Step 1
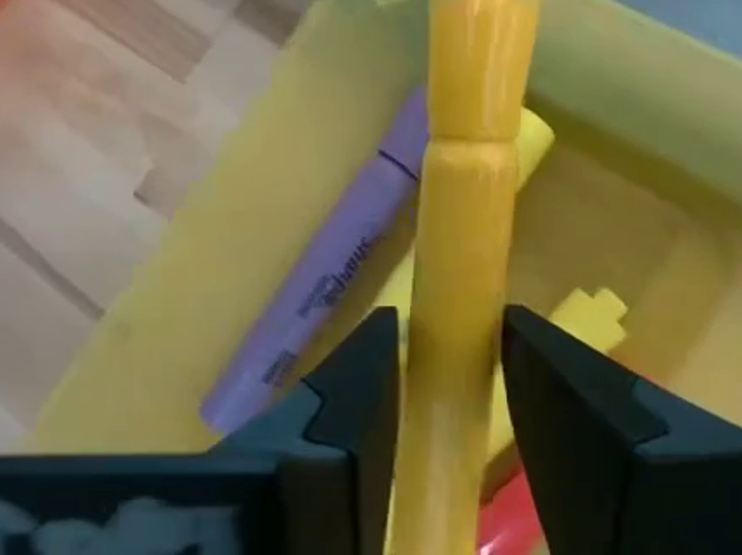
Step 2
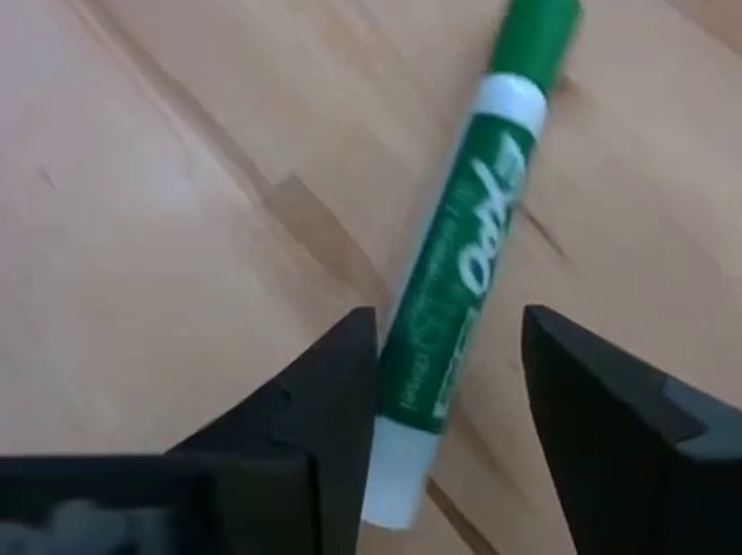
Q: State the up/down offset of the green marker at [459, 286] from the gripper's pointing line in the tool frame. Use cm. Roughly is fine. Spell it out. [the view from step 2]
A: up one centimetre
